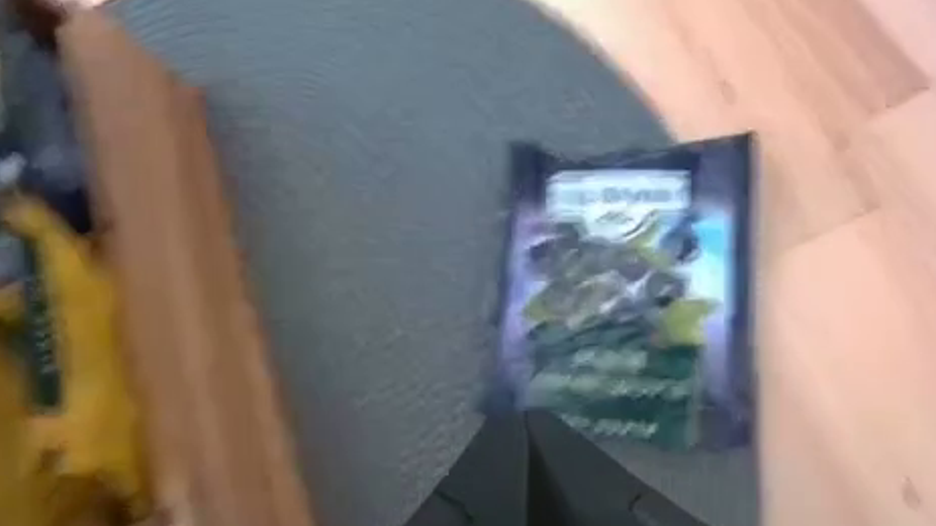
Operator: How broad is the loose tea sachet? Answer in m. A rough figure will do.
Robot: 0.06 meters
Operator: How much distance separates the camera from the loose tea sachet? Answer in m. A rough figure will do.
Robot: 0.16 meters
